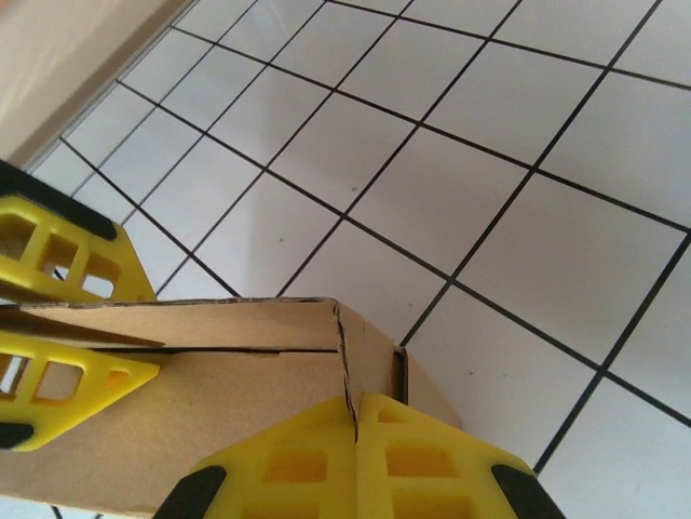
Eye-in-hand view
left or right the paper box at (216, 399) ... Left
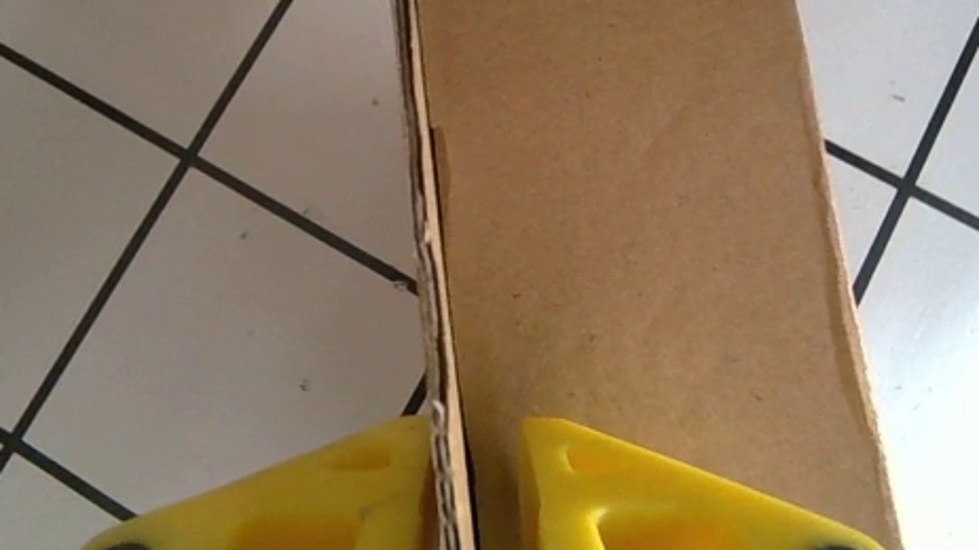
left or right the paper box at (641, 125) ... Right
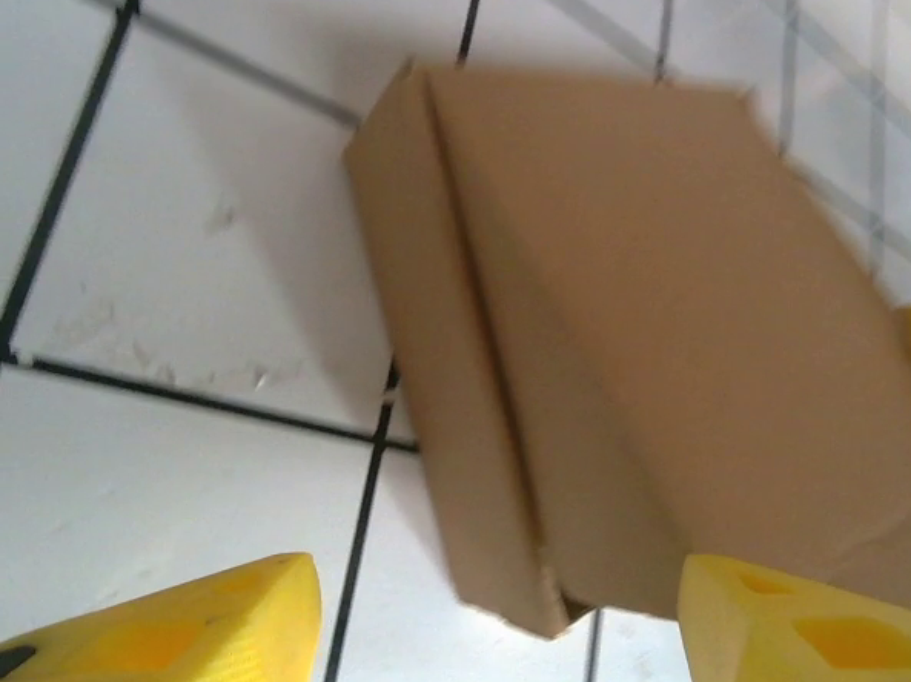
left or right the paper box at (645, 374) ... Right
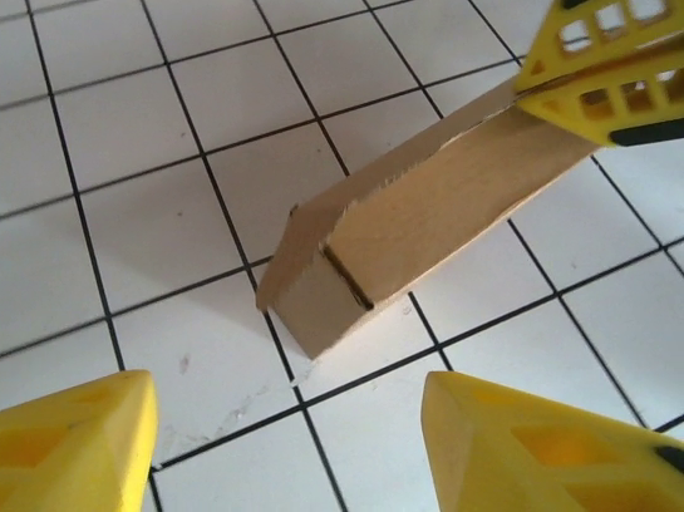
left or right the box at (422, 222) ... Right
